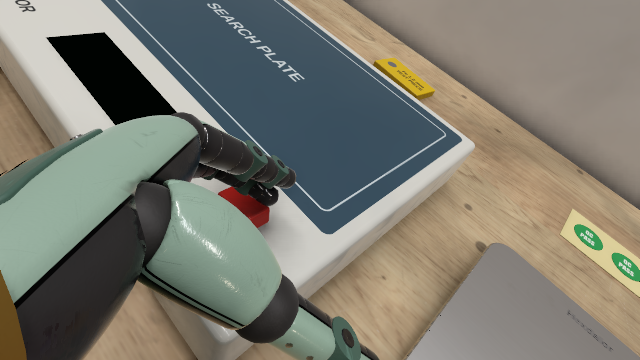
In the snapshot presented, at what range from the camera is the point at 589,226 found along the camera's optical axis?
1.405ft

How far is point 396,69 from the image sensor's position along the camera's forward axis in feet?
1.742

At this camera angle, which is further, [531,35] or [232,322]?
[531,35]

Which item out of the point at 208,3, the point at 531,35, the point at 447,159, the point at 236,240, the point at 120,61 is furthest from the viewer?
the point at 531,35

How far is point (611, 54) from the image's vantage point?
1.520ft

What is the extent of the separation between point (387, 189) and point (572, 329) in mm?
197

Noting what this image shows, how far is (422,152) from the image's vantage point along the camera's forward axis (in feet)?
1.008

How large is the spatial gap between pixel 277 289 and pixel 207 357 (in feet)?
0.394

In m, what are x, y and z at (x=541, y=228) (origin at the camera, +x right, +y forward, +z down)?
(0.251, 0.397, 0.055)

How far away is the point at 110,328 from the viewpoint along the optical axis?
0.204 m

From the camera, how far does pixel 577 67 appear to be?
0.492 metres

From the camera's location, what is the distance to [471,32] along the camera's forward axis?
1.862 ft

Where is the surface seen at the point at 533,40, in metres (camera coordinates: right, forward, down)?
(0.314, 0.515, -0.205)

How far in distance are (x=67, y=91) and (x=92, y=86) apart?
0.58 inches

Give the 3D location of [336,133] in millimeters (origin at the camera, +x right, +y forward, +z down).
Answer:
(14, 287, -38)

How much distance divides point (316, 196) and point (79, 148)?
0.168 meters

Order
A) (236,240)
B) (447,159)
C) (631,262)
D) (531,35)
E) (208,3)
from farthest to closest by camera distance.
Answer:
(531,35), (631,262), (208,3), (447,159), (236,240)

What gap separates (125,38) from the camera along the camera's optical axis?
0.284 metres

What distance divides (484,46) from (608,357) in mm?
456

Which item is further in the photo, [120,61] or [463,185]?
[463,185]

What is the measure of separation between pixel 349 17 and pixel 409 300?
0.540 m

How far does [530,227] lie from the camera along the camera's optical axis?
392mm
